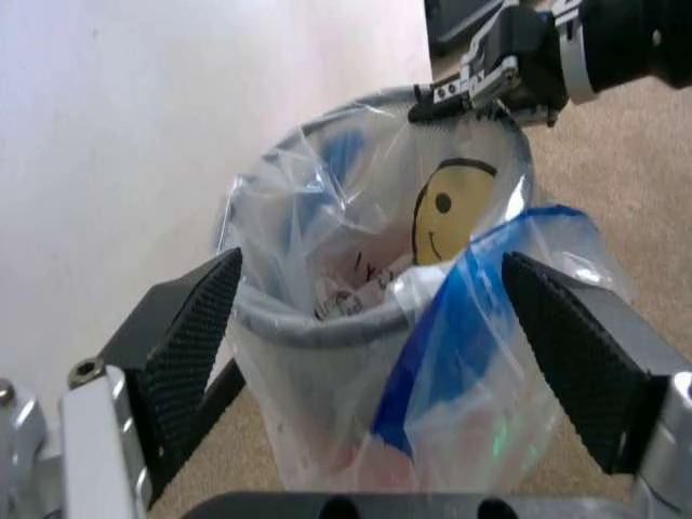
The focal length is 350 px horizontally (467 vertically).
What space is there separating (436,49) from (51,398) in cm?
106.2

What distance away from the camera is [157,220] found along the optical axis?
45.3 centimetres

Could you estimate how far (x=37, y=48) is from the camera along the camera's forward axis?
0.338 m

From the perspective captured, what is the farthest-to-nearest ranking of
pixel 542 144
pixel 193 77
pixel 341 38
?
1. pixel 542 144
2. pixel 341 38
3. pixel 193 77

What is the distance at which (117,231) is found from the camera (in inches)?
16.66

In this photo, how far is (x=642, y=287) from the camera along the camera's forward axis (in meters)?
0.502

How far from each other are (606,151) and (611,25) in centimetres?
57.3

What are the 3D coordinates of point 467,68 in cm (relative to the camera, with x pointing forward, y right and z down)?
(27.3, 9.7, -11.3)

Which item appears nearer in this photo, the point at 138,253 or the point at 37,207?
the point at 37,207

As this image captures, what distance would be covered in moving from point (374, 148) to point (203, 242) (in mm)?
286

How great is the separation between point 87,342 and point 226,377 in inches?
8.42

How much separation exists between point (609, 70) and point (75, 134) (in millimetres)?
477

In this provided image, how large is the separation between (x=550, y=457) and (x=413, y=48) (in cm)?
61.9

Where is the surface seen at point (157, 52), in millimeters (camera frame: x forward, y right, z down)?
(409, -218, -184)

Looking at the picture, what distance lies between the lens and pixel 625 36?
0.670 ft

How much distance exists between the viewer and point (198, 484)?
544 millimetres

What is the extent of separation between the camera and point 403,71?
0.740 m

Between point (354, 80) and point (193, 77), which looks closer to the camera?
point (193, 77)

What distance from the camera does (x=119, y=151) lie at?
40.6 cm

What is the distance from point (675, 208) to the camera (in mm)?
553

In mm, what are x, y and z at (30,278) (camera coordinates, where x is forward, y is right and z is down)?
(375, -335, 13)

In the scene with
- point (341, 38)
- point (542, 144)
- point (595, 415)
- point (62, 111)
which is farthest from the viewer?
point (542, 144)

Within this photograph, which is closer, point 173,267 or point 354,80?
point 173,267
